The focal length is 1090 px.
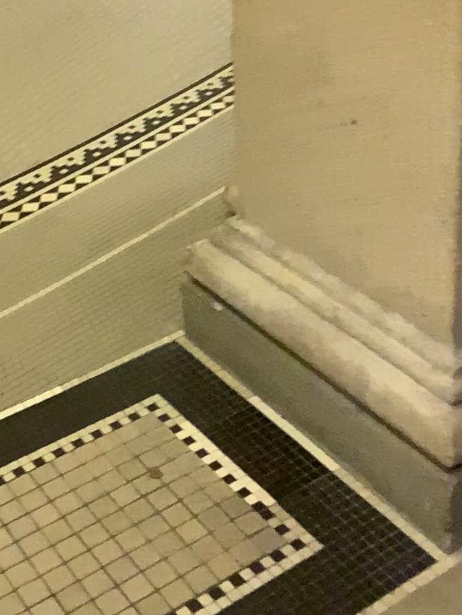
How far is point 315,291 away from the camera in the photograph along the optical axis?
1924mm

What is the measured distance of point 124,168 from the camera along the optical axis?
2920 millimetres

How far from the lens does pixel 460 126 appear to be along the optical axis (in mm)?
1519

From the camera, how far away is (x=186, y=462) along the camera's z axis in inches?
76.9

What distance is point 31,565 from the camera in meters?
1.77

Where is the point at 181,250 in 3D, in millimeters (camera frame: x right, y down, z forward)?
(-114, -131, 2523)

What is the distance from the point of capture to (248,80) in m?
1.87

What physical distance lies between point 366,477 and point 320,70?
68 cm

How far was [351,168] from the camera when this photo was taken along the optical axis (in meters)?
1.75

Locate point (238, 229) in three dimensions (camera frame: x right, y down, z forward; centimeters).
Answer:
(1, -15, 212)

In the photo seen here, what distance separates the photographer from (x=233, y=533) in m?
1.81

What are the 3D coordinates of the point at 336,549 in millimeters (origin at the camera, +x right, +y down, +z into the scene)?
(161, 372, 1777)

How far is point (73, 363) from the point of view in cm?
221
